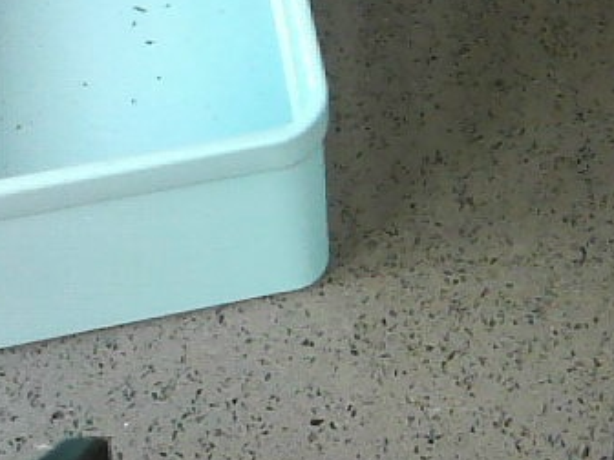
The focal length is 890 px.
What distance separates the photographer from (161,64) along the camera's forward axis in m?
0.367

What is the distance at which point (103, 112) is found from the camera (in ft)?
1.174

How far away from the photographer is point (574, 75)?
0.343m

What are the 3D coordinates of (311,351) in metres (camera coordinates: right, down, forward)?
(0.002, 0.041, 0.300)

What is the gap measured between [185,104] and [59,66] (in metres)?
0.057

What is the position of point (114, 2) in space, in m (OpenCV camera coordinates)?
(-0.080, -0.095, 0.387)

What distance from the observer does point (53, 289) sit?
0.906ft

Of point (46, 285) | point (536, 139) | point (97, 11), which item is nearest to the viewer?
point (46, 285)

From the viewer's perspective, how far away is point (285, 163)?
229 millimetres

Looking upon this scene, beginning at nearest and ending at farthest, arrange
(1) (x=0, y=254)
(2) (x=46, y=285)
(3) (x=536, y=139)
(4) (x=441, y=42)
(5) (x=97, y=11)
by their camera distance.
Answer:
(1) (x=0, y=254) < (2) (x=46, y=285) < (3) (x=536, y=139) < (4) (x=441, y=42) < (5) (x=97, y=11)

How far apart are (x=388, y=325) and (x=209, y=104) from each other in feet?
0.382

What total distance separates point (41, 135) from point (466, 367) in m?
0.186

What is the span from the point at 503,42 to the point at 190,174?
7.02 inches

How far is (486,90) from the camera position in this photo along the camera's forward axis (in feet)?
1.131

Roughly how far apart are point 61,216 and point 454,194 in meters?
0.145

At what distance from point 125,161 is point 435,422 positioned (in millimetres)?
130

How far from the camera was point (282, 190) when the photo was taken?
0.243 metres

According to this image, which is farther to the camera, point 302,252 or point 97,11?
point 97,11

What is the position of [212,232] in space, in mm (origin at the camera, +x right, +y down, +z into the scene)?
(-27, 1, 259)

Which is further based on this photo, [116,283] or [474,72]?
[474,72]

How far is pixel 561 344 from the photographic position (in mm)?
290

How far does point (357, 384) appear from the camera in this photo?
0.292 meters

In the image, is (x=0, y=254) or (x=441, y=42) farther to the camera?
(x=441, y=42)
